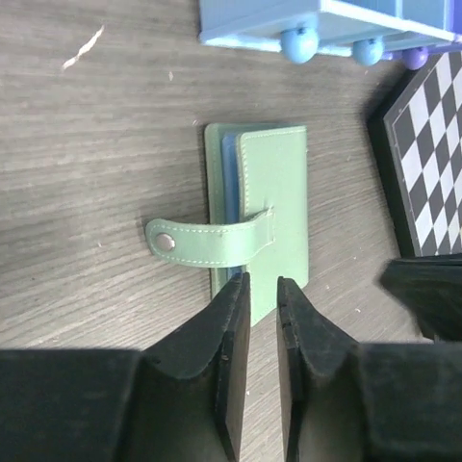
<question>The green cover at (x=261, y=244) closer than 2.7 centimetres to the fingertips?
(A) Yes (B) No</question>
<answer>(B)</answer>
